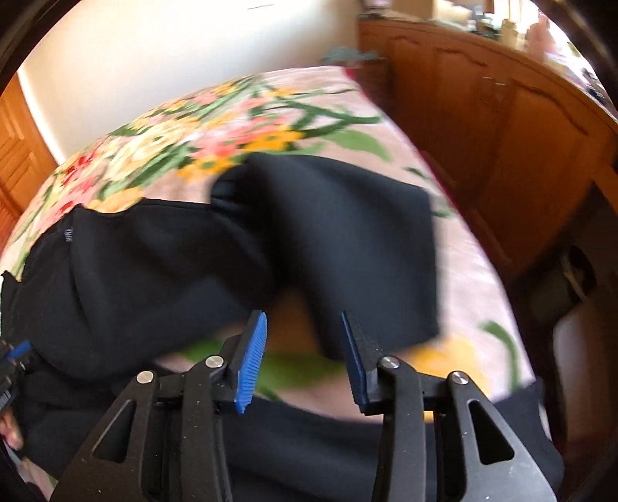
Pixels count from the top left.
**Distance, the pants near [155, 263] to the blanket near [232, 128]?
(A) 32.7 centimeters
(B) 15.9 centimeters**
A

**Which sits in front relative to the camera, the leg near [348, 239] or pixel [446, 404]?
(A) pixel [446, 404]
(B) the leg near [348, 239]**
A

**Is it the blanket near [232, 128] or the pants near [155, 263] that's closer to the camera?
(A) the blanket
(B) the pants**
B

**How far into the scene is pixel [316, 100], counting from the camera?
(A) 401.7 centimeters
(B) 90.8 centimeters
(C) 191.0 centimeters
(D) 43.2 centimeters**
D

**How far away from the viewer does pixel [406, 91] sit?
(A) 169.7 centimeters
(B) 87.8 centimeters
(C) 633.5 centimeters
(D) 327.9 centimeters**
B

